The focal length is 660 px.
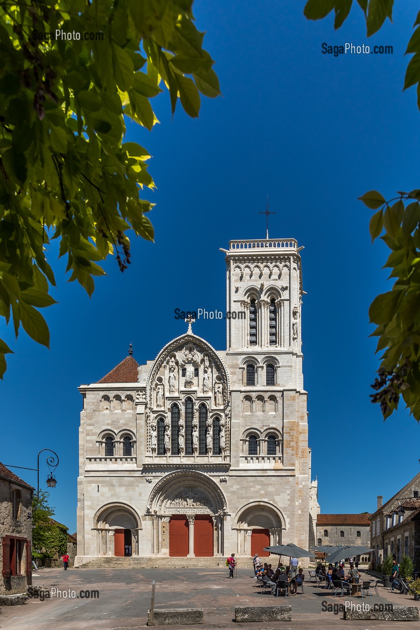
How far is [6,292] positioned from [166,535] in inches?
1865

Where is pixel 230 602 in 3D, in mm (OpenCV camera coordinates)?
(734, 10201, 23531)

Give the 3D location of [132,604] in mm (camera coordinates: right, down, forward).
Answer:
(-2674, 9929, 22797)

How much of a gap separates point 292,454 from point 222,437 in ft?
17.4

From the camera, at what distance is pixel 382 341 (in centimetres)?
370

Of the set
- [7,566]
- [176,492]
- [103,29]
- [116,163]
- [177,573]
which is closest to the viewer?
[103,29]

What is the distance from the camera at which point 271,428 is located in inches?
1911

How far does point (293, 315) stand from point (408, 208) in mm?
46985

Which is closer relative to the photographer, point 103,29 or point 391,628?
point 103,29

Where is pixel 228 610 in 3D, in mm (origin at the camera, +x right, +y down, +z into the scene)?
(608, 9499, 21344)

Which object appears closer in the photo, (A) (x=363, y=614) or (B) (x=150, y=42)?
(B) (x=150, y=42)

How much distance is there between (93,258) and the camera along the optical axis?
15.4ft

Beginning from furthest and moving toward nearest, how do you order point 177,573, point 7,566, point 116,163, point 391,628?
point 177,573
point 7,566
point 391,628
point 116,163

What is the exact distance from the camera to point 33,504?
42.8 metres

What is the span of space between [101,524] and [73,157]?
4771 cm

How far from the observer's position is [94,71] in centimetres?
374

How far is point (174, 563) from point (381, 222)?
4590 centimetres

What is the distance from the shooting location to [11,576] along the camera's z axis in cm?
2605

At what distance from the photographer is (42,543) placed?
46312 mm

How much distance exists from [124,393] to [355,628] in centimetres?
3472

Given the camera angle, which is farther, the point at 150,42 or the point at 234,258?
the point at 234,258

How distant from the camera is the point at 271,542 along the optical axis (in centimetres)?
4650

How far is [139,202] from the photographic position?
182 inches
